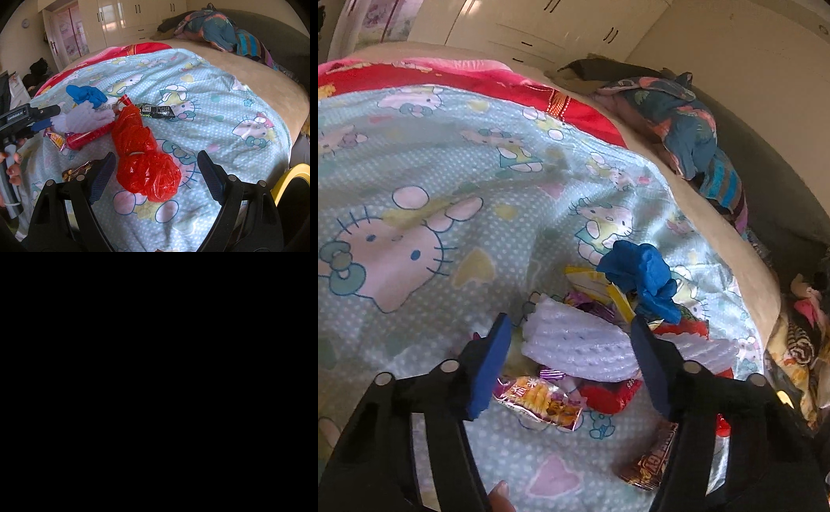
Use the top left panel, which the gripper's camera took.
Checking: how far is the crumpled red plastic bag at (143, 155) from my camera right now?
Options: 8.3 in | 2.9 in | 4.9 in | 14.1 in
4.9 in
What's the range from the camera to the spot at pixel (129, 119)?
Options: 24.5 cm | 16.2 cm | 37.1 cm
16.2 cm
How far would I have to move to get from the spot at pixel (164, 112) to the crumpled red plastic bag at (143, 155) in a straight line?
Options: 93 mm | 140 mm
93 mm
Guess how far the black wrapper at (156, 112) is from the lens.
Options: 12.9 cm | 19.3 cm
19.3 cm
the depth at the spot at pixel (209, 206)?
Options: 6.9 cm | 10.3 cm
10.3 cm
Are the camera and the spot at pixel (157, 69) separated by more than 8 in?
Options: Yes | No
Yes
